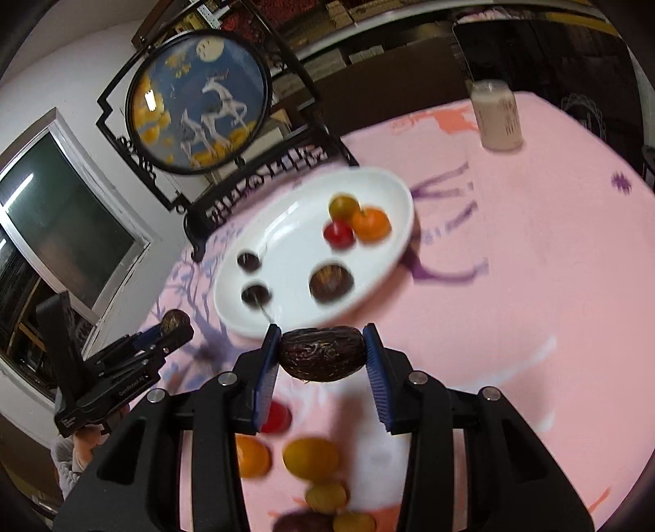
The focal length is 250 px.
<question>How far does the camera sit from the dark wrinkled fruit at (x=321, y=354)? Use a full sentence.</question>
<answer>In this image, the depth of the dark wrinkled fruit at (x=321, y=354) is roughly 11.1cm.</answer>
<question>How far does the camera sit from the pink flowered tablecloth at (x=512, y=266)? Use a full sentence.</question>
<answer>In this image, the depth of the pink flowered tablecloth at (x=512, y=266) is roughly 16.0cm.</answer>
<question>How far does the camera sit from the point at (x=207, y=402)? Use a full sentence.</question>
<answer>In this image, the depth of the point at (x=207, y=402) is roughly 6.4cm.</answer>
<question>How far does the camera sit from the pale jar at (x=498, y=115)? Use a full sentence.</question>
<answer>In this image, the depth of the pale jar at (x=498, y=115) is roughly 21.1cm.</answer>
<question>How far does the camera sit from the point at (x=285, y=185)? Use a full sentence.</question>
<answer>In this image, the depth of the point at (x=285, y=185) is roughly 49.9cm.</answer>
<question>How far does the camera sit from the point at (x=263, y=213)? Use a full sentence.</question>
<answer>In this image, the depth of the point at (x=263, y=213) is roughly 37.7cm.</answer>
